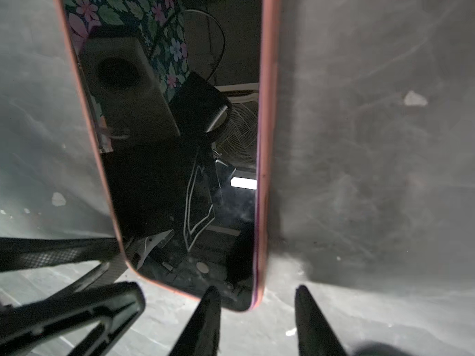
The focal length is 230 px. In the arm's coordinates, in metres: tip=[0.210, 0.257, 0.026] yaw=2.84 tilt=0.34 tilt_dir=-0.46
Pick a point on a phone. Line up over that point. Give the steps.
Phone: at (172, 4)
Where the gripper would land: (258, 279)
Error right in the image ~ -0.032 m
Error up in the image ~ 0.099 m
Image right, in the arm's axes = (cos(yaw), sin(yaw)) = (cos(2.84), sin(2.84)) = (-0.955, 0.297)
Image up, in the arm's axes = (-sin(yaw), cos(yaw)) = (-0.297, -0.955)
Move = error right * image right + error up * image up = -0.032 * (-0.955, 0.297) + 0.099 * (-0.297, -0.955) = (0.001, -0.104) m
New position = tip + move = (0.210, 0.257) + (0.001, -0.104) = (0.211, 0.153) m
Length of the move = sqrt(0.001**2 + (-0.104)**2) = 0.104 m
Lined up before moving (within 0.02 m)? 0.104 >= 0.02, so no
